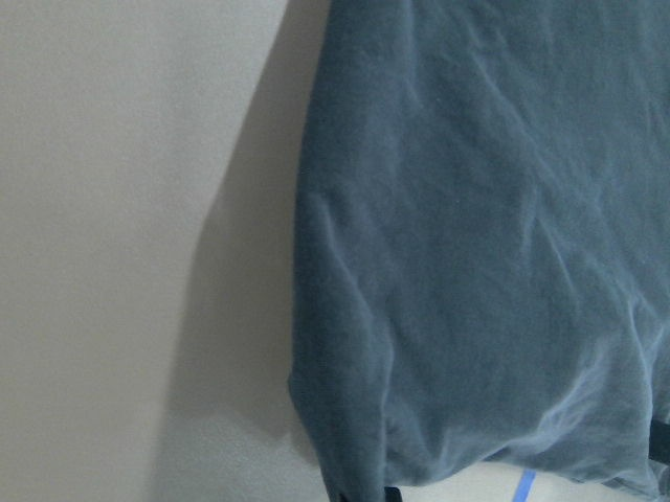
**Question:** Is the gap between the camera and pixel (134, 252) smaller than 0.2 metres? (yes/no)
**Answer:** yes

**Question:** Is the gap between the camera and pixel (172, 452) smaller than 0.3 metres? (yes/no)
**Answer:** yes

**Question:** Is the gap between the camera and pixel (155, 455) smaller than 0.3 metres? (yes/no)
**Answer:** yes

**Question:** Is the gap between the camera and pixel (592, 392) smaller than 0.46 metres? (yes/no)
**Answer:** yes

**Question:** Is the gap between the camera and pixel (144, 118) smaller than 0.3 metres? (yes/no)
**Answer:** yes

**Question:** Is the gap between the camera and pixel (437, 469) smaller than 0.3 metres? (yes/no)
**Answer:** yes

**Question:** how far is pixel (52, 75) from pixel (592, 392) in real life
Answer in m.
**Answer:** My estimate is 0.234 metres.

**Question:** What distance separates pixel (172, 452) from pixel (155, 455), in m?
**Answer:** Around 0.005 metres.

